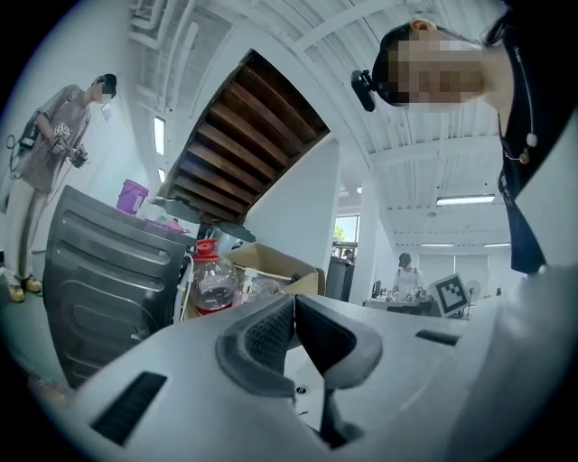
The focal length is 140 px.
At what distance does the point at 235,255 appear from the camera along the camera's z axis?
848mm

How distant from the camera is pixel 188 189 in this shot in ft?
5.408

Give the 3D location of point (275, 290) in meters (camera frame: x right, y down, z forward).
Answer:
(-0.069, 0.287, 0.605)

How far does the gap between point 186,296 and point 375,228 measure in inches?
78.45

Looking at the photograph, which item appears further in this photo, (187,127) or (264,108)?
(187,127)

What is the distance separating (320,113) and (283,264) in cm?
150.5

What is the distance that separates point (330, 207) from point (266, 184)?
1.129 metres

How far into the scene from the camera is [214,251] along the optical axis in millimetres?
537

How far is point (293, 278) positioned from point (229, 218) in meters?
1.988

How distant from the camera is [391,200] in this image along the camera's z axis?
262.2 cm

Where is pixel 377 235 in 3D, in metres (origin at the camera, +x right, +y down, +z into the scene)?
(1.152, 0.080, 1.640)

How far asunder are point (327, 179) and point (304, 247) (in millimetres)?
783

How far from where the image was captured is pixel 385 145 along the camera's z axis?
1501mm

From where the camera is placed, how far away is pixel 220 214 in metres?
2.126

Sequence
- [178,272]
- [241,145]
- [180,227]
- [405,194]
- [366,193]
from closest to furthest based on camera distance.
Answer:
[178,272] → [180,227] → [241,145] → [366,193] → [405,194]

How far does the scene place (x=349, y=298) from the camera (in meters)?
1.556

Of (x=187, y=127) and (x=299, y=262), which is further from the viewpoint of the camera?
(x=187, y=127)

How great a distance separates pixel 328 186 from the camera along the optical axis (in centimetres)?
137.1

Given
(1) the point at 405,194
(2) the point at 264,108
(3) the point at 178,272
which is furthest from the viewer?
(1) the point at 405,194

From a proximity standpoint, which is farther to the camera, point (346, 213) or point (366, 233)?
point (346, 213)

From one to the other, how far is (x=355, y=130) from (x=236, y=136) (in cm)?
139.4

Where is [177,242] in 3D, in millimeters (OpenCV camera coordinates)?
(-367, 43, 367)

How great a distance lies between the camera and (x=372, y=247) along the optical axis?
160.6 centimetres
